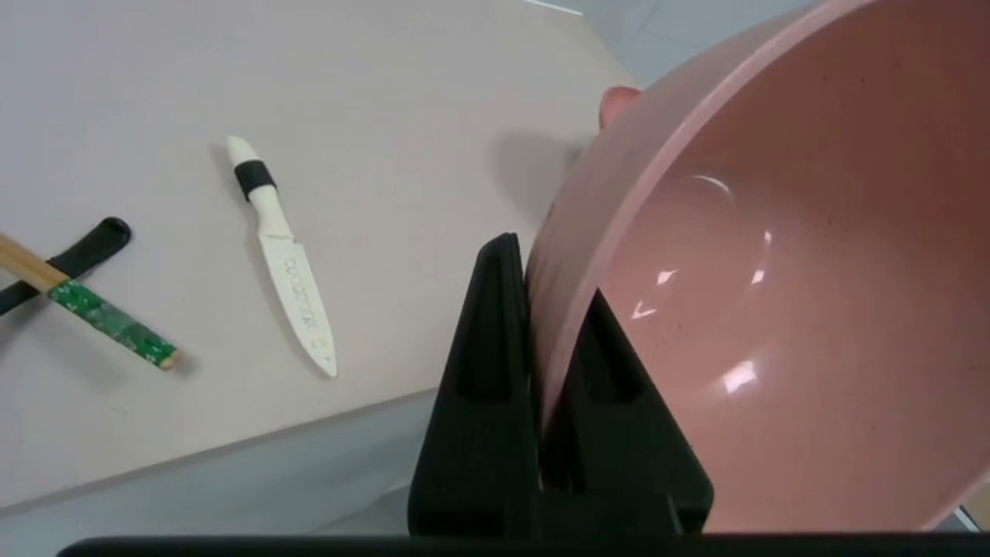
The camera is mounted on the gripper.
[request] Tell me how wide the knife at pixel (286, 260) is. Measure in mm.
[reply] approx. 26 mm
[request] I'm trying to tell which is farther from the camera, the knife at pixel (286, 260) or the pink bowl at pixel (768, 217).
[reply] the knife
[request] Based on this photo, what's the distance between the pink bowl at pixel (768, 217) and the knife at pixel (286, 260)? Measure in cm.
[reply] approx. 29.7 cm
